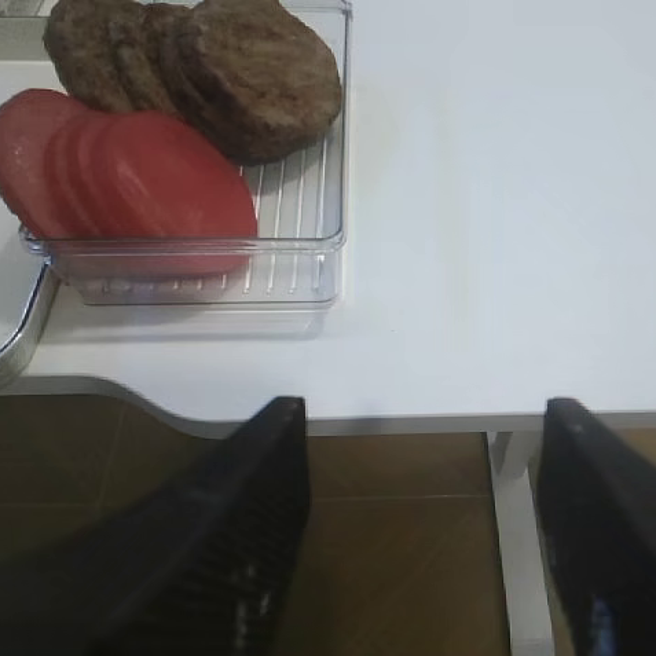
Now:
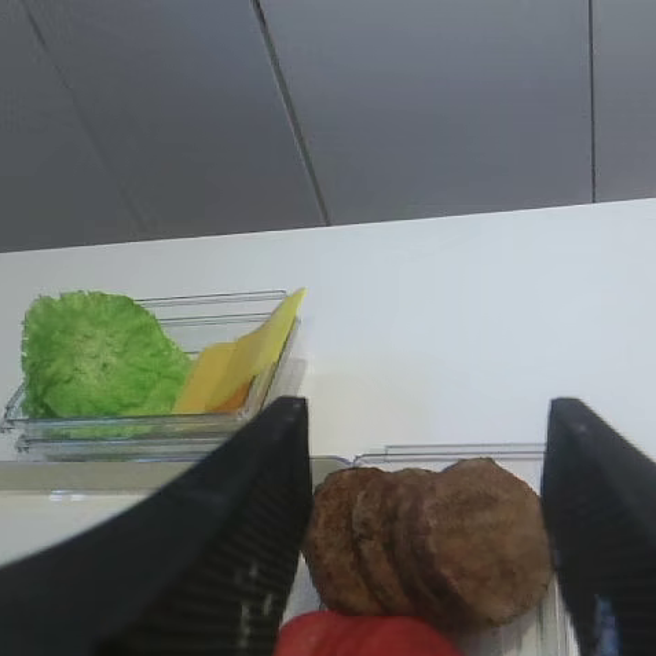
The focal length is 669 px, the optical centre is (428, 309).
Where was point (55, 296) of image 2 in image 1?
out of view
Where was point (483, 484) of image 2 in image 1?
[266, 18]
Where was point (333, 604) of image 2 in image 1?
[86, 99]
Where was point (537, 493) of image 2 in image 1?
[325, 42]
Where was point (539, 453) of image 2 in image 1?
[330, 9]
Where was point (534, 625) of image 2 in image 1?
[316, 161]
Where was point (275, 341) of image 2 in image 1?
out of view
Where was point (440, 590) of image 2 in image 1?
[212, 93]
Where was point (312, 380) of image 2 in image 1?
out of view
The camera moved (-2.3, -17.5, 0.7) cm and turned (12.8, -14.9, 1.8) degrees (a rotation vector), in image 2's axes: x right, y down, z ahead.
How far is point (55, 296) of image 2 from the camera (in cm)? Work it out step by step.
Match in image 1: out of view, so can't triangulate
Estimated depth: about 74.1 cm
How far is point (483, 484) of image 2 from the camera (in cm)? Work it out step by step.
Match in image 1: (266, 18)
Lens distortion: small
With the camera's turn undone = (266, 18) rotated by (-12.8, 14.9, -1.8) degrees = (442, 191)
Disparity in y = 191 - 484 = -293 px
Pixels from centre = 191 - 309 = -118 px
Depth = (focal length * move down - pixels from centre * move ahead) / disparity = (669 * (-17.5) - (-118) * 0.7) / (-293) = (-11707.5 - (-82.6)) / (-293) = -11624.9 / (-293) = 39.7 cm
